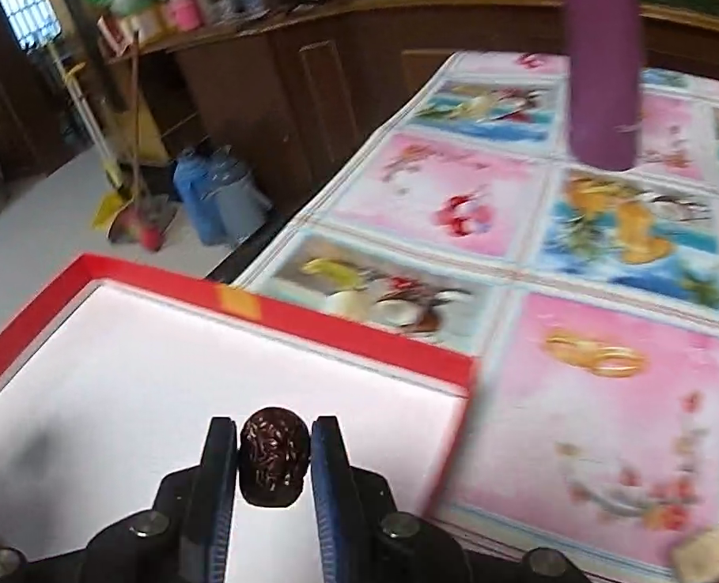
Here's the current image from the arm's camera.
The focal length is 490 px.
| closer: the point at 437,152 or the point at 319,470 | the point at 319,470 |
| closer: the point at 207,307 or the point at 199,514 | the point at 199,514 |
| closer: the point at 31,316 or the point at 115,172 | the point at 31,316 |
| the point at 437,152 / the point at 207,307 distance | 22.7 centimetres |
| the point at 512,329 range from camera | 24.2 centimetres |
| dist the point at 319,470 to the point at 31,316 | 25.4 centimetres |
